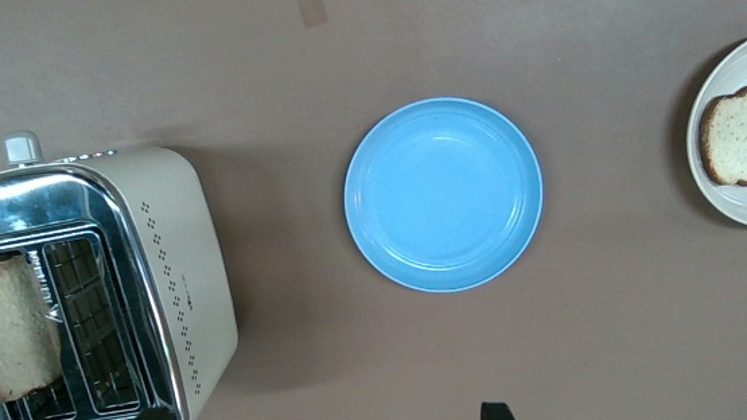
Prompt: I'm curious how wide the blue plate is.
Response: around 199 mm

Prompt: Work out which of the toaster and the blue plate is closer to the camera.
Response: the toaster

